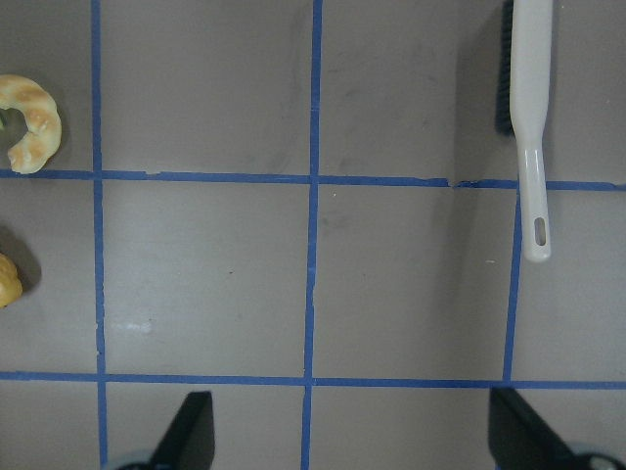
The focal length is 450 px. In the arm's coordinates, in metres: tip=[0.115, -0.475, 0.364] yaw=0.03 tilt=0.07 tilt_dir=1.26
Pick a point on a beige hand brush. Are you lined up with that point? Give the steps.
Beige hand brush: pixel (528, 117)
Going straight down, the gripper lands at: (321, 274)
Error right in the picture ≈ 0.209 m
Error up in the picture ≈ 0.159 m
Picture right, in the arm's axes = (cos(yaw), sin(yaw)) = (cos(0.03), sin(0.03)) = (1.000, 0.030)
Picture up, in the arm's axes = (-sin(yaw), cos(yaw)) = (-0.030, 1.000)
Move = error right · picture right + error up · picture up = 0.209 · (1.000, 0.030) + 0.159 · (-0.030, 1.000) = (0.204, 0.165) m
New position = tip + move = (0.115, -0.475) + (0.204, 0.165) = (0.319, -0.310) m
Length of the move = √(0.204² + 0.165²) = 0.262 m
Lined up (within 0.02 m)? 0.262 ≥ 0.02, so no
